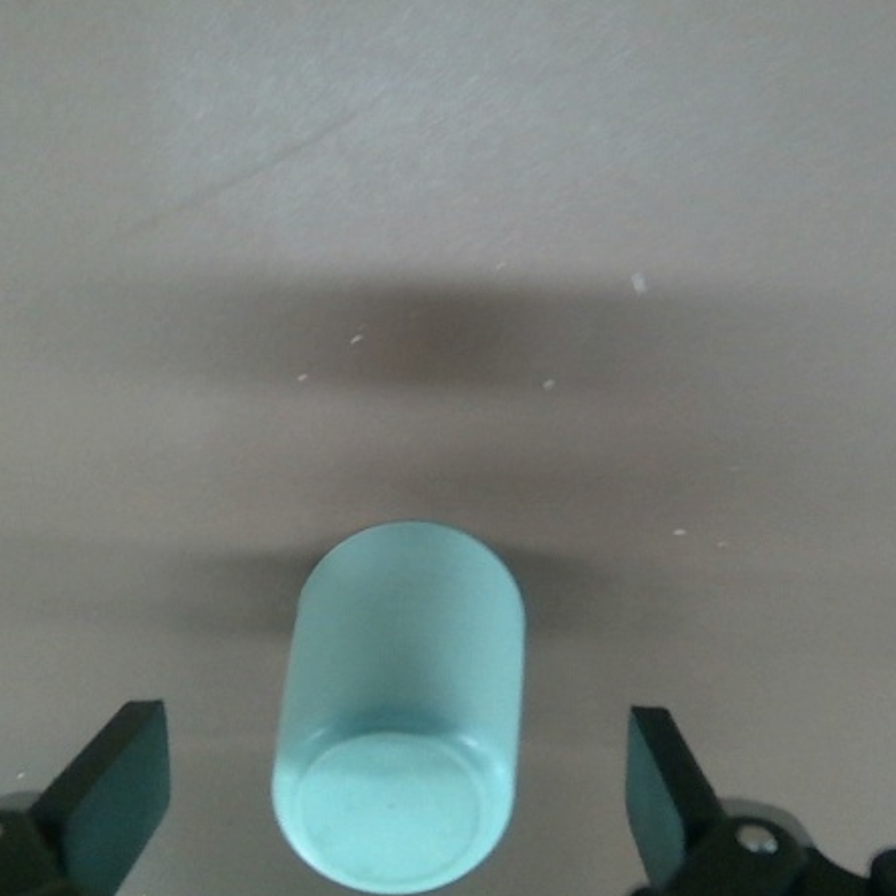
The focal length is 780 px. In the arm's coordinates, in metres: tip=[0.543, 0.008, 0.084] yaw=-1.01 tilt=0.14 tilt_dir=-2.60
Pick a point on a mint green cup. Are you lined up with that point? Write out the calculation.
Mint green cup: at (404, 675)
Spot straight below the gripper: (408, 695)
Offset right in the image ≈ -0.001 m
Offset up in the image ≈ 0.001 m
Image right, in the arm's axes = (cos(yaw), sin(yaw)) = (cos(-1.01), sin(-1.01)) = (0.532, -0.847)
Image up, in the arm's axes = (-sin(yaw), cos(yaw)) = (0.847, 0.532)
Move = offset right × image right + offset up × image up = -0.001 × (0.532, -0.847) + 0.001 × (0.847, 0.532) = (0.000, 0.001) m
Target = tip + move = (0.543, 0.008) + (0.000, 0.001) = (0.543, 0.009) m
Distance to move = √(0.000² + 0.001²) = 0.001 m
Lined up (within 0.02 m)? 0.001 < 0.02, so yes
